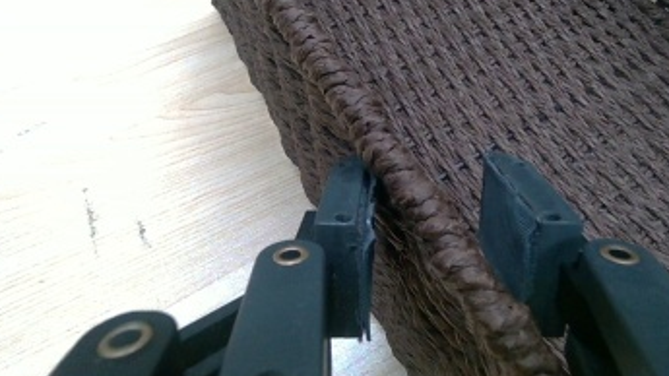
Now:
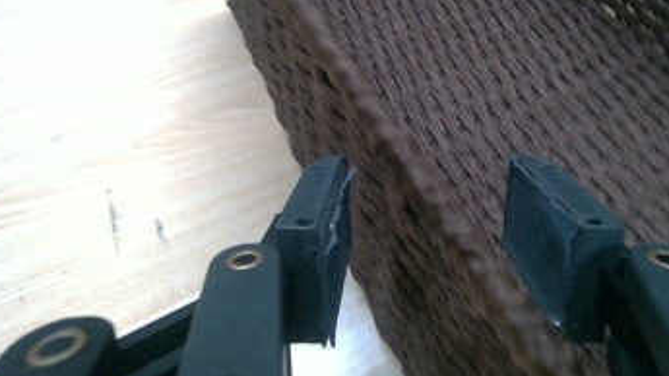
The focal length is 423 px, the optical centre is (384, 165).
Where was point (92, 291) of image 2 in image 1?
[71, 302]
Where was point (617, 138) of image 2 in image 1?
[631, 122]
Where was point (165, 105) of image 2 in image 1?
[143, 92]
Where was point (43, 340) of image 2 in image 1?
on the gripper
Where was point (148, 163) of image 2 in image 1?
[126, 158]
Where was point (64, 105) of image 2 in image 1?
[32, 94]
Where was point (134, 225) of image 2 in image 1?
[114, 228]
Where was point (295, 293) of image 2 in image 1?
on the gripper
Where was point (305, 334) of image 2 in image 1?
on the gripper
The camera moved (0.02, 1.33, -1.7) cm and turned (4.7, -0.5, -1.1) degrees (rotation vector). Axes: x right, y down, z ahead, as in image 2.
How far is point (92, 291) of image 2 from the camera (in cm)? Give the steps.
Same point in image 1: (71, 302)
Lens distortion: small
Corrected for the turn = (71, 302) rotated by (-4.7, 0.5, 1.1) degrees = (64, 334)
Shift in y = 334 - 291 = 43 px
Pixels from centre = 334 - 165 = 169 px
Depth = (focal length · move down - pixels from centre · move ahead) / shift = (423 · 1.33 - 169 · (-1.7)) / 43 = (562.59 - (-287.3)) / 43 = 849.89 / 43 = 19.8 cm
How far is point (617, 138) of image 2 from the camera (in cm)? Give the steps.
Same point in image 1: (631, 122)
Lens distortion: small
Corrected for the turn = (631, 122) rotated by (-4.7, 0.5, 1.1) degrees = (635, 161)
Shift in y = 161 - 138 = 23 px
Pixels from centre = 161 - 165 = -4 px
Depth = (focal length · move down - pixels from centre · move ahead) / shift = (423 · 1.33 - (-4) · (-1.7)) / 23 = (562.59 - 6.8) / 23 = 555.79 / 23 = 24.2 cm
